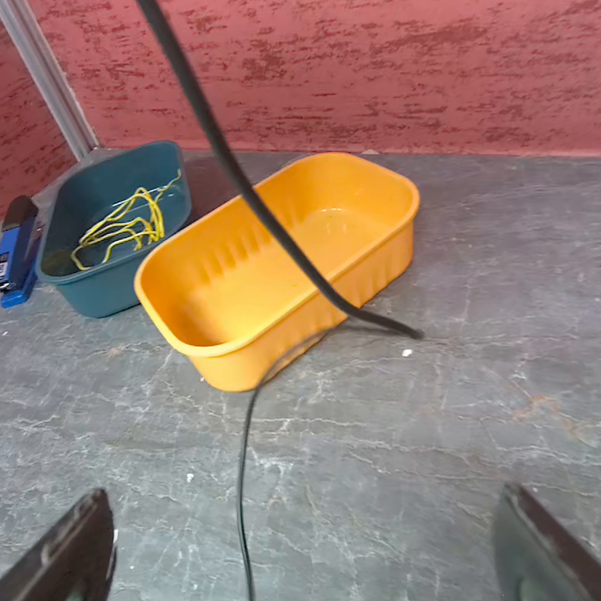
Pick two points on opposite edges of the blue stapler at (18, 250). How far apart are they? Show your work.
Real span ~ 14.3 cm
Opposite edges: (7, 307), (29, 198)
Apparent span = sqrt((29 - 7)**2 + (307 - 198)**2) = 111 px
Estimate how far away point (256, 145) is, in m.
0.731
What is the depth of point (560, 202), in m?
0.452
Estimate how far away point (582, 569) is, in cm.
6.8
